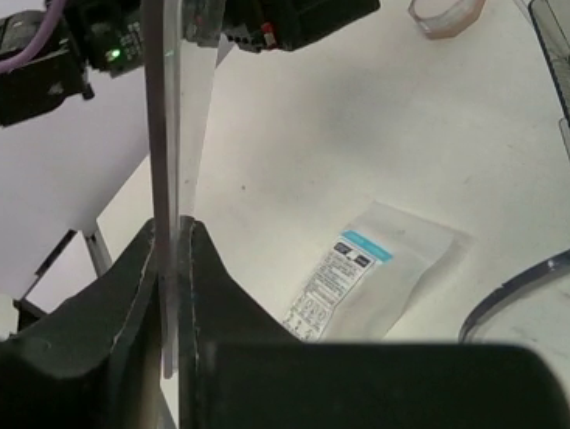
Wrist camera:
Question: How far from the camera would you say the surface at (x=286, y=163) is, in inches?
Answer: ~26.7 in

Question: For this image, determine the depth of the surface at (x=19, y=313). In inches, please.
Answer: ~24.8 in

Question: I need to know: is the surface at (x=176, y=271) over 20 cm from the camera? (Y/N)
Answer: N

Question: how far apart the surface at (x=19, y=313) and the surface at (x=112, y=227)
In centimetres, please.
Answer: ~26.1 cm

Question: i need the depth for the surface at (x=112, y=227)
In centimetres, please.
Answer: ~87.5 cm

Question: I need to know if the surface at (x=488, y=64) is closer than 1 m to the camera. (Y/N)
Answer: Y

